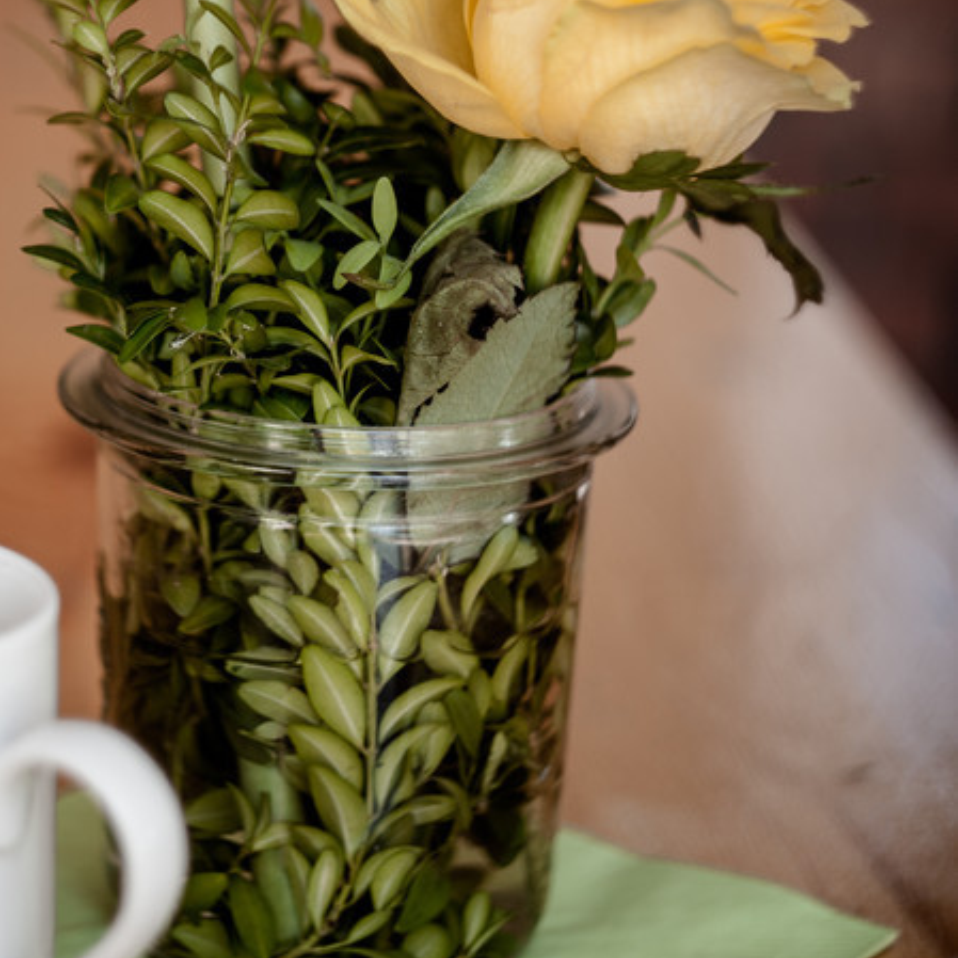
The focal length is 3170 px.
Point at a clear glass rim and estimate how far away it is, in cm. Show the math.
Location: (348, 446)
Edge pixels: (65, 408), (624, 438)
Size in pixels = √((624 - 65)² + (438 - 408)²) = 560 px
Real size ≈ 9.5 cm
Distance from the camera = focal length × real size / size in pixels = 3170 × 9.5 / 560 = 53.8 cm
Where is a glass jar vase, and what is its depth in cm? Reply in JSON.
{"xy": [346, 677], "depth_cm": 53.0}
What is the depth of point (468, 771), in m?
0.545
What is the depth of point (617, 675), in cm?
70.0
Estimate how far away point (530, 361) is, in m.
0.524
